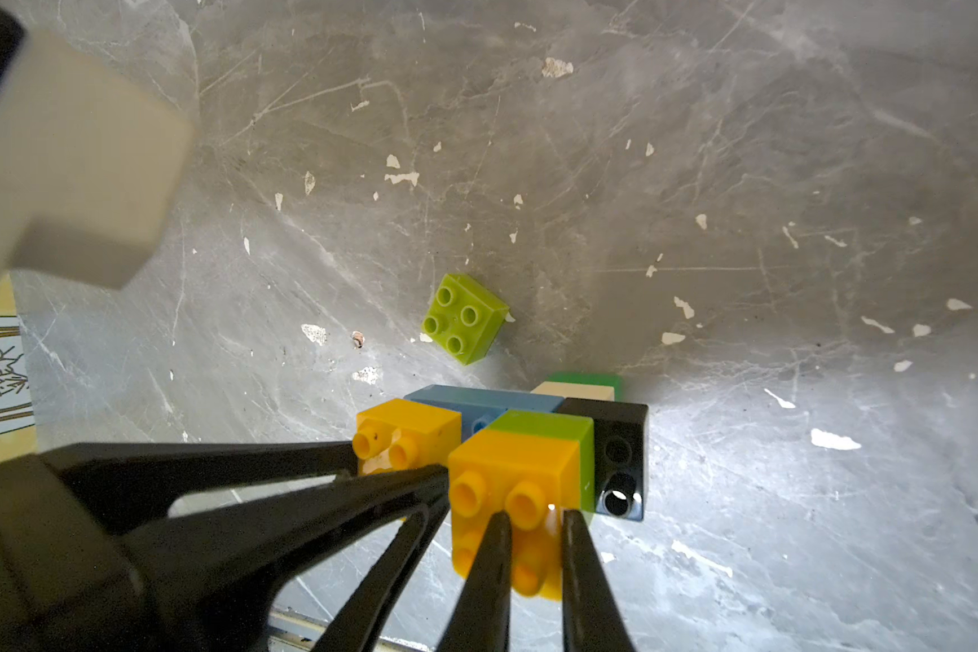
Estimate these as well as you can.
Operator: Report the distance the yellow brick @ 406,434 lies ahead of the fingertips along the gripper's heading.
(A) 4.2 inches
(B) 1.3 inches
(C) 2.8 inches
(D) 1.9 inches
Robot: B
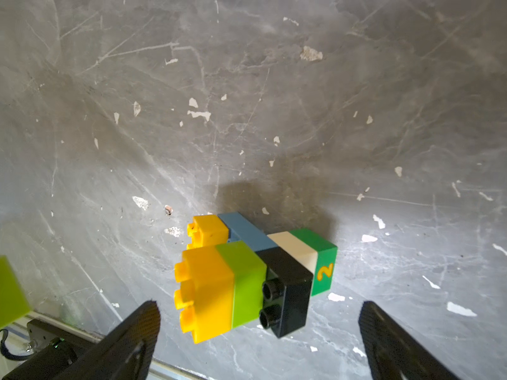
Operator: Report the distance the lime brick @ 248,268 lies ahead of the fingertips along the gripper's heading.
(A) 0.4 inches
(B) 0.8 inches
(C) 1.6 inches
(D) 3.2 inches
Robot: B
